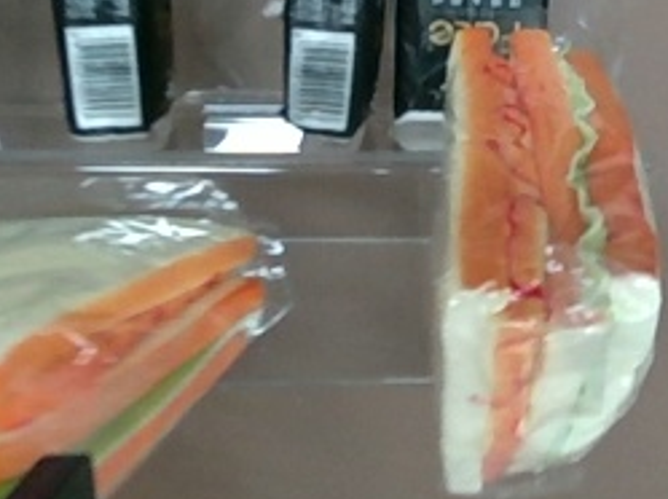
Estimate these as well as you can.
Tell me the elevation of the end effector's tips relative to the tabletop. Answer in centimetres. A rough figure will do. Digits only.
33
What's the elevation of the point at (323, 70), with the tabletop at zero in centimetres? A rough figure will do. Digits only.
14
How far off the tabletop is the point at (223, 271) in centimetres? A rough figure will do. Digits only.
17
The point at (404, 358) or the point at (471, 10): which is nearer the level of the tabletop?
point at (404, 358)
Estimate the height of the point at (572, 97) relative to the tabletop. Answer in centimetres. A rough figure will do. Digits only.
19
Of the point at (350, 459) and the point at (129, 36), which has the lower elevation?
point at (350, 459)
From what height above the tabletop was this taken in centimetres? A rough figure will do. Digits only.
47
